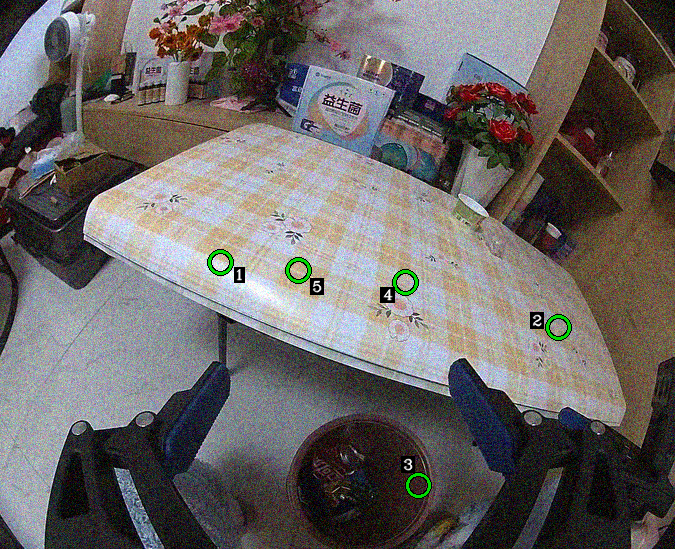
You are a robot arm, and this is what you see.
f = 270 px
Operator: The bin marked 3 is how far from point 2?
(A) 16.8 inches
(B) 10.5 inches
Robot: (A)
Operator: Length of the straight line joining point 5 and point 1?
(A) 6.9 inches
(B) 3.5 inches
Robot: (B)
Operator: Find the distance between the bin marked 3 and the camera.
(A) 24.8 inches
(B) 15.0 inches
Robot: (B)
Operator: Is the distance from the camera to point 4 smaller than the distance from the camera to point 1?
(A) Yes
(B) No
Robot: (B)
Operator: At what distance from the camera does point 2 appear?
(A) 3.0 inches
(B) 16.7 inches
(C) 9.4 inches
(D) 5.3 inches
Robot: (B)
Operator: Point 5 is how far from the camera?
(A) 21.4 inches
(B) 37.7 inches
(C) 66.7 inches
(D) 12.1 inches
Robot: (D)
